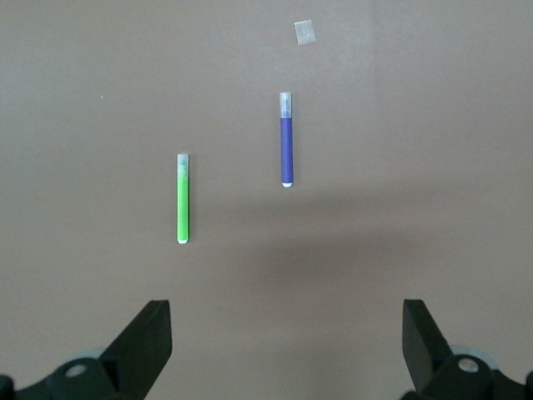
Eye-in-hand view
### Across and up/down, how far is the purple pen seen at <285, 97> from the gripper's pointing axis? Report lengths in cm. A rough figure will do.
3 to the left, 12 up

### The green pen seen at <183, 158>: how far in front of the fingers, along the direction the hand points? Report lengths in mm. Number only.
404

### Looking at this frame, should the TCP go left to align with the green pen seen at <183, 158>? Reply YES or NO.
YES

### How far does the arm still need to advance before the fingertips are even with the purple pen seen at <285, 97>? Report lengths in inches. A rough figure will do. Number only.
15

